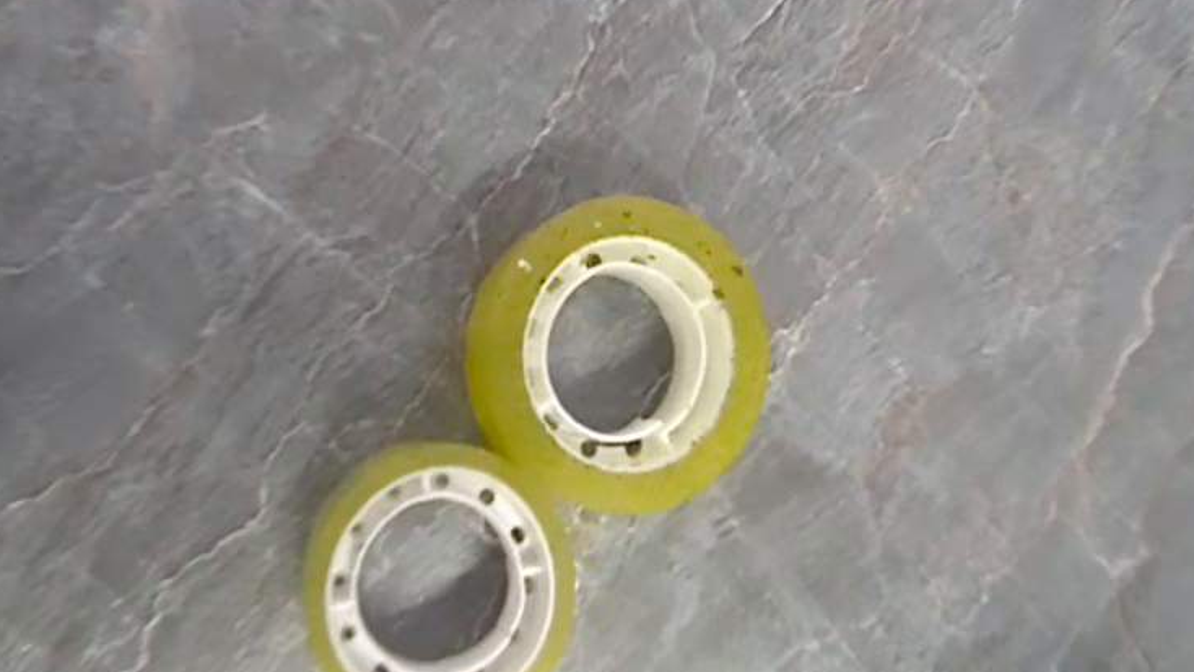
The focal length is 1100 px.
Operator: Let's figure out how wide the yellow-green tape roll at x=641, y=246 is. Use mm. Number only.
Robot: 49
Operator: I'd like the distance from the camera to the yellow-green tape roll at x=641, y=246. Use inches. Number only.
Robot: 7.0
